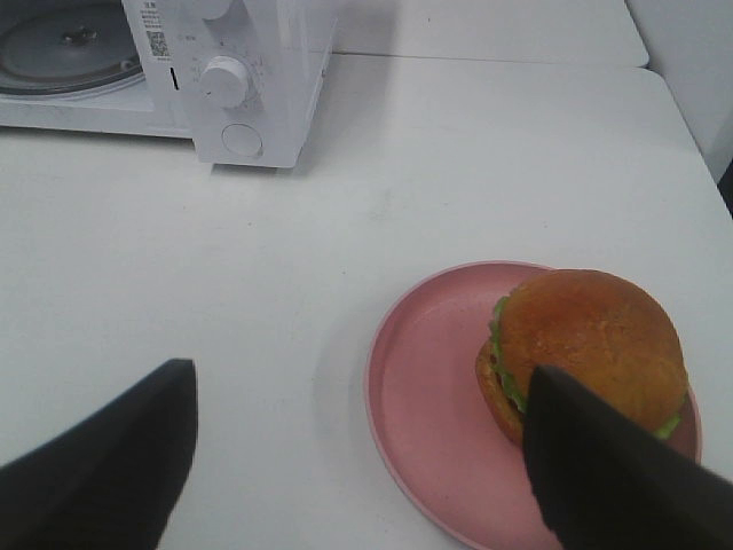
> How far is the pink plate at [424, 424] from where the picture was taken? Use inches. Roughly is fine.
About 14 in
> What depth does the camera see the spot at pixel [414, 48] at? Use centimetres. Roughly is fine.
About 70 cm
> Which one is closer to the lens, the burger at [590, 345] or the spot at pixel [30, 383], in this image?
The burger at [590, 345]
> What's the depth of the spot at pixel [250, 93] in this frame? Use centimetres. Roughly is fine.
About 47 cm
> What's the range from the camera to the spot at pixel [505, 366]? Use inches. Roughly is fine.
About 13 in
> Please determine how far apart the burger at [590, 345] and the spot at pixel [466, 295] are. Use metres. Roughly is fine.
About 0.14 m
